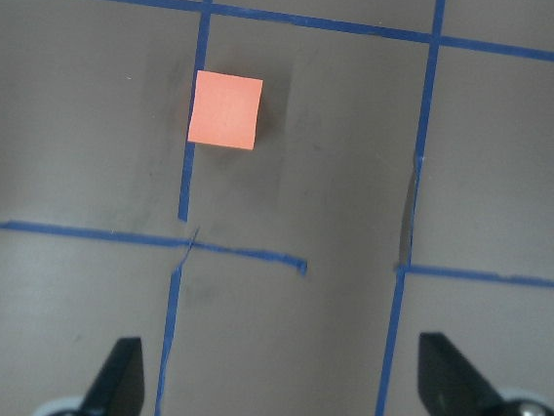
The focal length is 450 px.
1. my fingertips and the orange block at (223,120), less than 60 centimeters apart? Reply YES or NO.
YES
